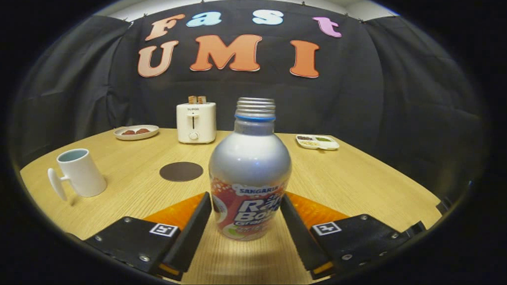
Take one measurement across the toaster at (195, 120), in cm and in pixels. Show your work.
Actual size ≈ 15.5 cm
Edges: (176, 120), (215, 120)
Size in the image = 215 - 176 = 39 px
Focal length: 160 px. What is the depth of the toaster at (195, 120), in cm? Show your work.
Depth = focal length · actual size / size in the image = 160 · 15.5 / 39 = 63.6 cm
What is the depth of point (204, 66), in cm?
80.7
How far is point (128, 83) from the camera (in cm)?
84.5
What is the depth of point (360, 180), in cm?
31.6
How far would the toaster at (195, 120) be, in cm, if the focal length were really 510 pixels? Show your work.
Depth = focal length · actual size / size in the image = 510 · 15.5 / 39 = 202.7 cm
